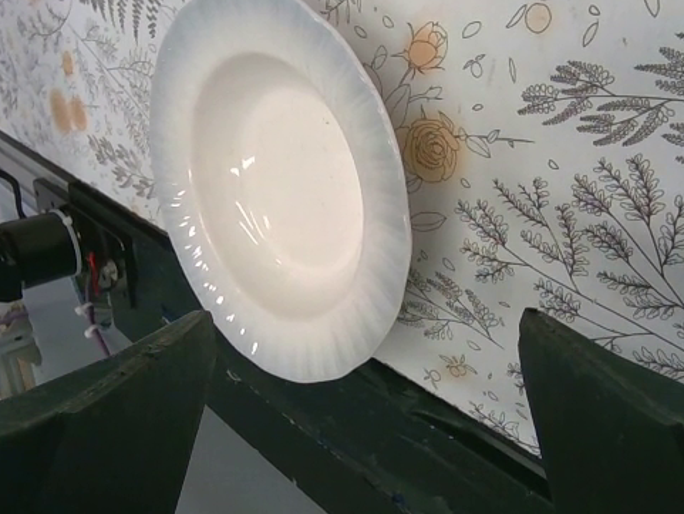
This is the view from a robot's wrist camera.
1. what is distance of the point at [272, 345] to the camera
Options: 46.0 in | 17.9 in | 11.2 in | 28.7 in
11.2 in
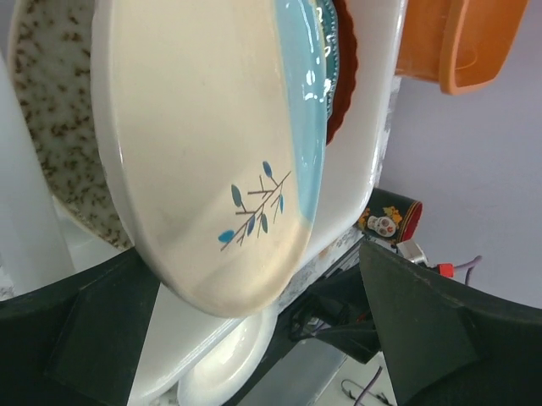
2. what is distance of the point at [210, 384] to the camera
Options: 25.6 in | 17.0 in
17.0 in
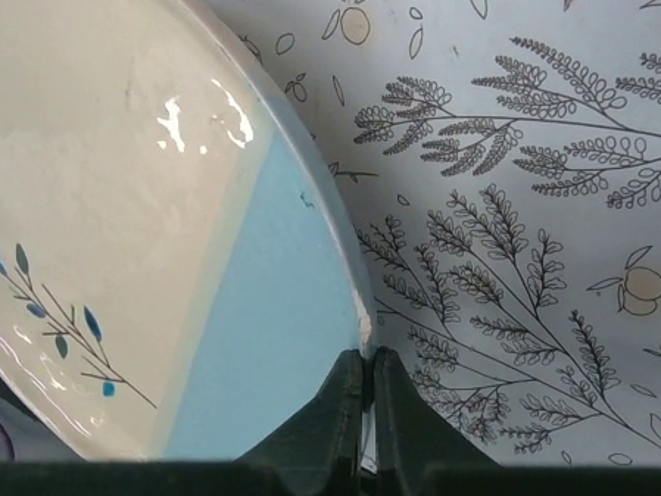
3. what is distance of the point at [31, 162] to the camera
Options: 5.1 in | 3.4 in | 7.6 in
7.6 in
